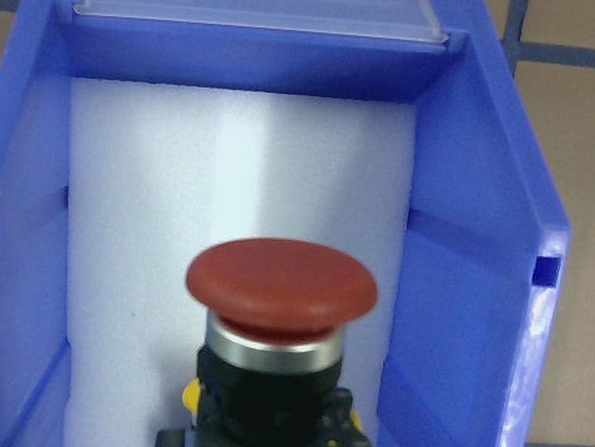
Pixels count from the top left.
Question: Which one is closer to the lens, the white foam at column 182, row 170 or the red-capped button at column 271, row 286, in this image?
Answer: red-capped button

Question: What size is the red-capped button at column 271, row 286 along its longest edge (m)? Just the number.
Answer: 0.046

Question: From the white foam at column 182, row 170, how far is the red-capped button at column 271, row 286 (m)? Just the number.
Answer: 0.168

